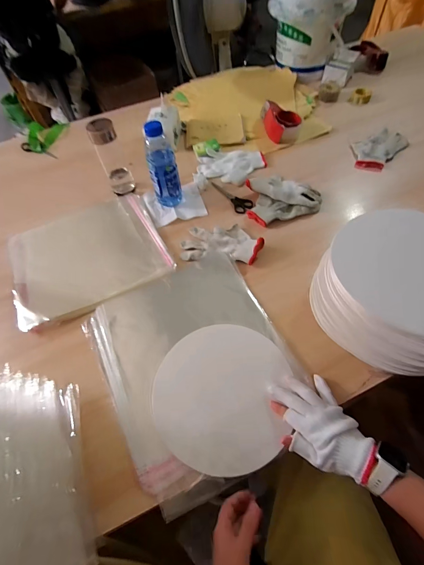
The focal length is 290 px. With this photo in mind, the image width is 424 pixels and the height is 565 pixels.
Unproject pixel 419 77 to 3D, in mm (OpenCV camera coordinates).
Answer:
(784, -774, 1090)

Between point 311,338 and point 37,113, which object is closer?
point 311,338

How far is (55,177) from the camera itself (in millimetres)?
913

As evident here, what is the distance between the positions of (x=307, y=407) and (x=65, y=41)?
2138 mm

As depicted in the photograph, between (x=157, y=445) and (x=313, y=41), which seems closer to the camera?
(x=157, y=445)

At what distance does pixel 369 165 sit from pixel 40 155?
1017 millimetres

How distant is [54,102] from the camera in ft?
6.687

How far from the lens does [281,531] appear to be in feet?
1.496

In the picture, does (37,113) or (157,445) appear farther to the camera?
(37,113)

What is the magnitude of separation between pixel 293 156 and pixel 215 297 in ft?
1.792

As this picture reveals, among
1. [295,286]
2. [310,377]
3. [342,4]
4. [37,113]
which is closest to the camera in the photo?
[310,377]

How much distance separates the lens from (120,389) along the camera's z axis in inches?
20.01

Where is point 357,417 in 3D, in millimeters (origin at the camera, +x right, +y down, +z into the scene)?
(539, 500, 1066)

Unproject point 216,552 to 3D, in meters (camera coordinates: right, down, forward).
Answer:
(0.006, 0.341, 0.363)

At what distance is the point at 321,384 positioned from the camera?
480mm

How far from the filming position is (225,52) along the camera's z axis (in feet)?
3.898

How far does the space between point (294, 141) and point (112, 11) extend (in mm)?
1875

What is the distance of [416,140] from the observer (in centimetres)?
85.1

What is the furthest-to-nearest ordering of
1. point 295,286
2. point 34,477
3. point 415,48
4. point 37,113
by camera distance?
point 37,113 → point 415,48 → point 295,286 → point 34,477

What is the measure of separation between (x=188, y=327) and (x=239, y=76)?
3.418 feet

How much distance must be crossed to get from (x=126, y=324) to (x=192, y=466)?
276 mm

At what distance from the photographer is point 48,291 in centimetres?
65.2

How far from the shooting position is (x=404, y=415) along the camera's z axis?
0.952 meters
